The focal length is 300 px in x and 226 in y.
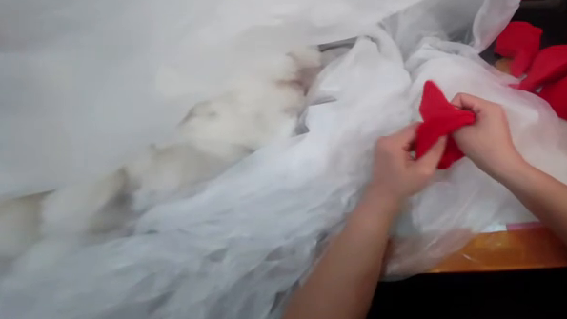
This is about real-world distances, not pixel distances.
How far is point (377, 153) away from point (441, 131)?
0.075 meters

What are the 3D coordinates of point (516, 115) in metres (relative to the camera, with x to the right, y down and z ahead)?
(0.246, -0.053, 0.271)

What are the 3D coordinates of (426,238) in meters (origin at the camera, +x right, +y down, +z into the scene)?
(0.146, 0.113, 0.325)

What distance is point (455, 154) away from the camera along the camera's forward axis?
28.4 cm

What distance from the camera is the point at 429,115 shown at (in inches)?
11.08

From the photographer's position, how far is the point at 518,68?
0.338m

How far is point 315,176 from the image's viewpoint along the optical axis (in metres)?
0.351

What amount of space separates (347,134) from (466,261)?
0.220m

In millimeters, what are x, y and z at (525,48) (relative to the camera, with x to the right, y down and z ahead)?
(359, -217, 347)

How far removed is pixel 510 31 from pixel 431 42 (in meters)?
0.153

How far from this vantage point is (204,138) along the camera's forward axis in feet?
1.502

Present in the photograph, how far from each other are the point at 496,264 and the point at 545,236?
65 millimetres

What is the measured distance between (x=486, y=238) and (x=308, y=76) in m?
0.406

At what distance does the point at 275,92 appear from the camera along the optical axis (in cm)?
42.7

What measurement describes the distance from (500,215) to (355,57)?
0.319 metres

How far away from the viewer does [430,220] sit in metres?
0.334

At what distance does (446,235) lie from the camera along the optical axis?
32.0 centimetres

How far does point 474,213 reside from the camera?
0.317 meters
